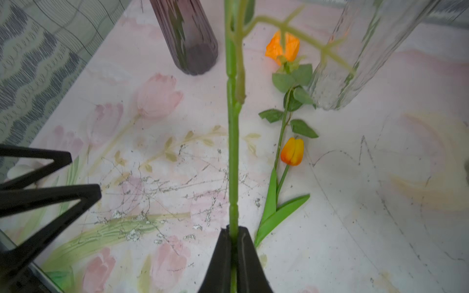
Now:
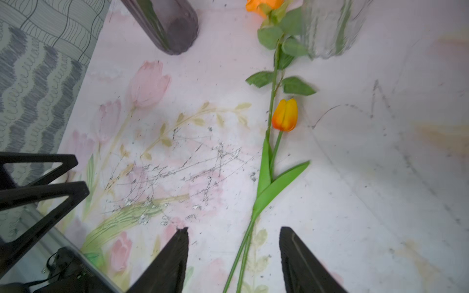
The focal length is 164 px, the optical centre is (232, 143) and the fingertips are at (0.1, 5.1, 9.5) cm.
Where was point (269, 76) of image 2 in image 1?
[280, 115]
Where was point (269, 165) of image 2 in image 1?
[276, 194]
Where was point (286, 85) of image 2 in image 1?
[294, 125]
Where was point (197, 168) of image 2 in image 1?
[201, 187]
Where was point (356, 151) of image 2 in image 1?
[347, 191]
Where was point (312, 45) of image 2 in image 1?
[318, 98]
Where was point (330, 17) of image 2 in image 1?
[337, 82]
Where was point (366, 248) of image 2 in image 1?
[352, 277]
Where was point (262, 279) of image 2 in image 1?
out of view
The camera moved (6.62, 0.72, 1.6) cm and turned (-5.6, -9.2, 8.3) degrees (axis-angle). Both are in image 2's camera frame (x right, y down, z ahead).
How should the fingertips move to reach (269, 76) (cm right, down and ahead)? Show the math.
In image 1: (280, 115)
Lens distortion: small
With the camera's turn undone = (280, 115) rotated by (5.6, 9.2, -8.3) degrees = (306, 87)
Shift in x = 306 - 269 = 37 px
Pixels from centre = 306 - 232 = 74 px
Depth = (focal length * move right - pixels from centre * move ahead) / shift = (164 * 6.62 - 74 * 1.6) / 37 = (1085.68 - 118.4) / 37 = 967.28 / 37 = 26.1 cm
Right of the camera ~ 5.9 cm
Down from the camera ~ -9.9 cm
From the fingertips = (right, down, depth) - fingertips = (5.9, -9.9, 26.1) - (0.1, 5.1, 9.5) = (5.8, -15.0, 16.6) cm
If I closed now, would that point be between the fingertips? no
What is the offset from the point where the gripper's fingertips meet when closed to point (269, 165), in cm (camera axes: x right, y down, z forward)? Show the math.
In image 1: (276, 194)
Lens distortion: small
With the camera's turn undone = (276, 194) rotated by (5.6, 9.2, -8.3) degrees = (310, 170)
Shift in x = 310 - 269 = 41 px
Pixels from centre = 310 - 232 = 78 px
Depth = (focal length * move right - pixels from centre * move ahead) / shift = (164 * 6.62 - 78 * 1.6) / 41 = (1085.68 - 124.8) / 41 = 960.88 / 41 = 23.4 cm
Right of the camera ~ 5.4 cm
Down from the camera ~ 3.0 cm
From the fingertips = (right, down, depth) - fingertips = (5.4, 3.0, 23.4) - (0.1, 5.1, 9.5) = (5.3, -2.1, 13.9) cm
If I closed now, would that point be between the fingertips? no
